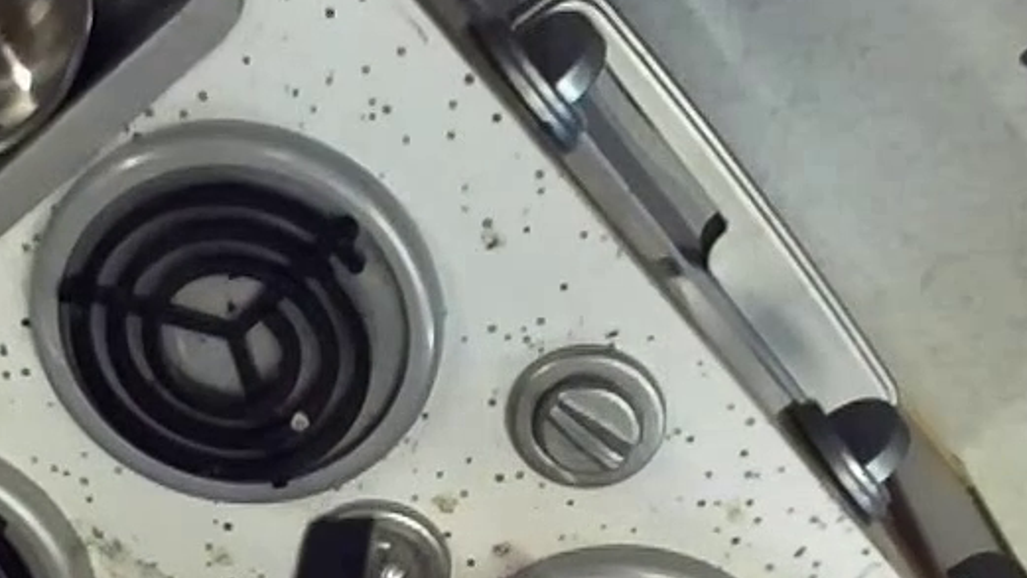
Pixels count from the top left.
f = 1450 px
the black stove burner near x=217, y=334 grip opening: 99mm
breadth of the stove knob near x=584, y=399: 52mm
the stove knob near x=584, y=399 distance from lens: 490mm
